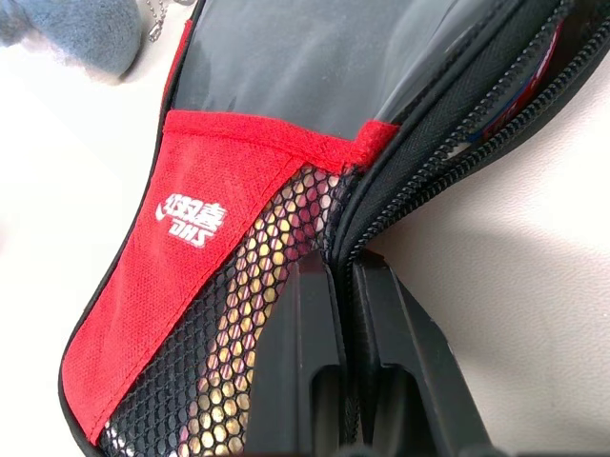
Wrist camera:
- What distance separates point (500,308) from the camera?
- 9.1 cm.
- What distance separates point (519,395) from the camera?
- 8.5 cm.
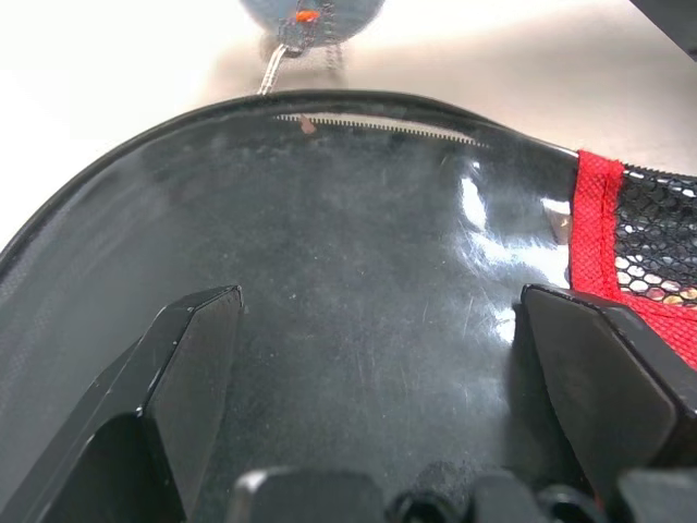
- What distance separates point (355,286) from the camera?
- 11.1 cm.
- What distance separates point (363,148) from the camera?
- 14.0 cm.
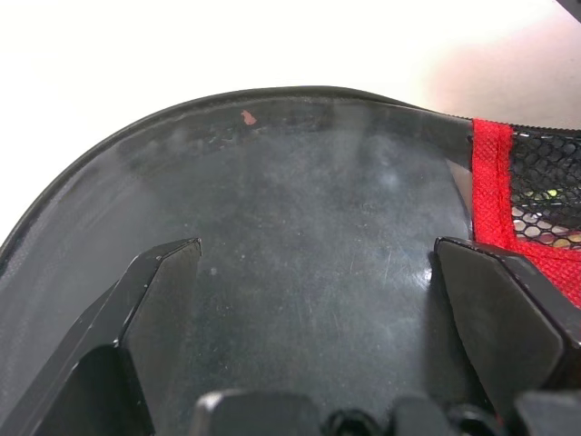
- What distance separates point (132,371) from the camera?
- 6.1 cm.
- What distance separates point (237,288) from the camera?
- 10.3 cm.
